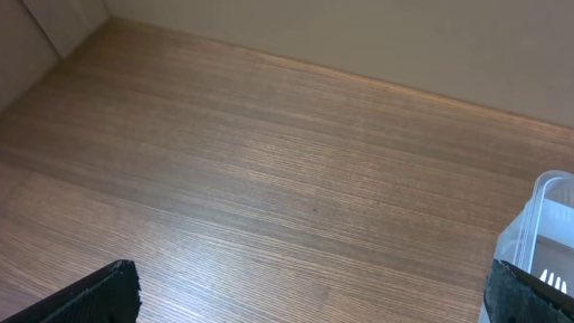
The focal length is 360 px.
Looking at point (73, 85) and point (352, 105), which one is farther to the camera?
point (73, 85)

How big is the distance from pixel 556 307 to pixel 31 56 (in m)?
0.63

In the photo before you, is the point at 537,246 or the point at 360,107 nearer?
the point at 537,246

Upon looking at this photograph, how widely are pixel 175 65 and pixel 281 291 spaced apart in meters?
0.36

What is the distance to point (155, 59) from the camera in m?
0.54

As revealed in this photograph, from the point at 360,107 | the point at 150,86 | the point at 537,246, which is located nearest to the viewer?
the point at 537,246

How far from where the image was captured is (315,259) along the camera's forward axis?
0.36m

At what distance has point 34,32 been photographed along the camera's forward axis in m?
0.51

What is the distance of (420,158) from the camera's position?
0.41 meters

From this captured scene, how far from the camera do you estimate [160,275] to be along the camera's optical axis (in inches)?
14.32

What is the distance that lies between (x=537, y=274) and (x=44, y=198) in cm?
52.2

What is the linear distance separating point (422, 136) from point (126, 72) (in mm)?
419

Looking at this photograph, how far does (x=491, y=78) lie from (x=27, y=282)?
0.54m

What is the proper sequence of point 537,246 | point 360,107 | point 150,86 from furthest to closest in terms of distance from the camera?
point 150,86 > point 360,107 > point 537,246

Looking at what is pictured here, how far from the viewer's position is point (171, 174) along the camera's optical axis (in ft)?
1.40

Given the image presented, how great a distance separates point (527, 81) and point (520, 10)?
94 millimetres

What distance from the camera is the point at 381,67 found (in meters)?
0.47

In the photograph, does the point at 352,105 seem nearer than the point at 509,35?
No

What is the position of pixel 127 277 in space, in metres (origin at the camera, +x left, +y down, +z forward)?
(0.040, 0.029, 0.095)

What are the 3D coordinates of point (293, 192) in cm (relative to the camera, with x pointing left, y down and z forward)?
(-0.8, 3.4, 40.2)

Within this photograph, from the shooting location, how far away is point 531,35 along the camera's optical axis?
353 millimetres

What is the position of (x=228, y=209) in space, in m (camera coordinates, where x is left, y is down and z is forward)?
(0.062, 0.051, 0.397)

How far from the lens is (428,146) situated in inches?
16.59
